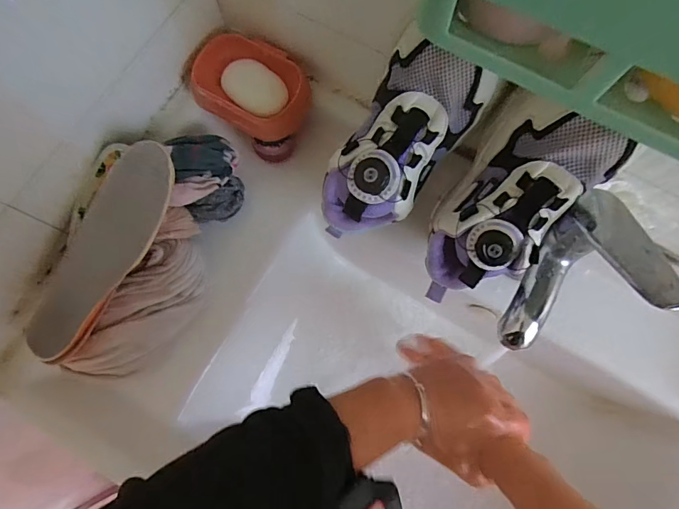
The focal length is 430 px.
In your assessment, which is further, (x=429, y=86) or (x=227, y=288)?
(x=227, y=288)

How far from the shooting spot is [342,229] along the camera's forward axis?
0.42 m

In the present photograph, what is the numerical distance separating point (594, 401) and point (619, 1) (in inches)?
20.82

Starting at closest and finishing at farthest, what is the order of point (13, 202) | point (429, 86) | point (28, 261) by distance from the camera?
point (429, 86), point (13, 202), point (28, 261)

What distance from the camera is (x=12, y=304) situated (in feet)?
1.36

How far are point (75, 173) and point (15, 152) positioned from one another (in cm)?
6.4

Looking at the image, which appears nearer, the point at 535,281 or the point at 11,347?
the point at 535,281

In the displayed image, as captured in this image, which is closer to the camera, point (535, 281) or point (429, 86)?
point (429, 86)

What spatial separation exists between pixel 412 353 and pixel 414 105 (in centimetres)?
26.1

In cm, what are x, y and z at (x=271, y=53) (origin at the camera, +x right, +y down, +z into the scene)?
(-7.3, -21.4, 45.6)

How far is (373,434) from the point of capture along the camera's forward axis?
1.076 feet

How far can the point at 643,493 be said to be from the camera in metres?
0.48

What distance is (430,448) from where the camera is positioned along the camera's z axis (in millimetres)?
365

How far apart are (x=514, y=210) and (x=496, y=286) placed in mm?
158

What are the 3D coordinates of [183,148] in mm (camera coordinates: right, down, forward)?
(-156, -105, 425)

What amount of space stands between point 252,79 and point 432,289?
0.947 ft

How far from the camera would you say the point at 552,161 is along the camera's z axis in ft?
1.00

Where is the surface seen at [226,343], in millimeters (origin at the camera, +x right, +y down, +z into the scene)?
(-125, 98, 470)

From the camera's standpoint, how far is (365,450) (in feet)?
1.05

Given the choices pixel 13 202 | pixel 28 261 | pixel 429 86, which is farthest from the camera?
pixel 28 261

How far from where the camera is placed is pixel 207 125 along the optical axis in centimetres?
48.6

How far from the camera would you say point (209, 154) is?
0.44 m

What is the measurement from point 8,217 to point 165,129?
0.18 metres
